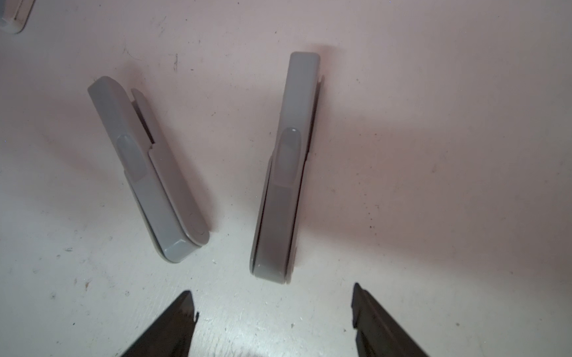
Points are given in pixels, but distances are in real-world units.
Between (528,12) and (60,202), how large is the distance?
1.348ft

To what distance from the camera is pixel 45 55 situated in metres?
0.22

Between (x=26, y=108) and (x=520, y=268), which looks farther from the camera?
(x=26, y=108)

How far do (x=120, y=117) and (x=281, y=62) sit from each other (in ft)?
0.43

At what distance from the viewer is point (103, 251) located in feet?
0.61

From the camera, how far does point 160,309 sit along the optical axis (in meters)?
0.17

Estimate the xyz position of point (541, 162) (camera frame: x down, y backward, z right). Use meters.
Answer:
(-0.010, -0.155, 0.171)

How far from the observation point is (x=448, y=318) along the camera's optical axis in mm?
150

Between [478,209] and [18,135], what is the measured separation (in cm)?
40.9

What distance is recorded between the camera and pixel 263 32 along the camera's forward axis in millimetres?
193

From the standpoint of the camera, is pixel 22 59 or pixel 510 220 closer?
pixel 510 220

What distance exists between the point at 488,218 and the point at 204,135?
8.55 inches

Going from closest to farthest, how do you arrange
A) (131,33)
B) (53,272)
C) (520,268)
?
(520,268) → (53,272) → (131,33)

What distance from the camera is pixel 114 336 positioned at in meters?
0.18

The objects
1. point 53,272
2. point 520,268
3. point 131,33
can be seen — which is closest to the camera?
point 520,268

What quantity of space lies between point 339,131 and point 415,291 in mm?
117

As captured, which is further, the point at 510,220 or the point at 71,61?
the point at 71,61

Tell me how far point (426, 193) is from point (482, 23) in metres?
0.13

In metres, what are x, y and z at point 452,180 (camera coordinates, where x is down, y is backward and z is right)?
(0.001, -0.160, 0.117)

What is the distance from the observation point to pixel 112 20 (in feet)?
0.71

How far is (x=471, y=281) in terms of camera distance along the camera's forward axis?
151 mm

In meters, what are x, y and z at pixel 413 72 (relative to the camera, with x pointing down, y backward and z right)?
(-0.076, -0.173, 0.097)

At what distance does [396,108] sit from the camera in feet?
0.56
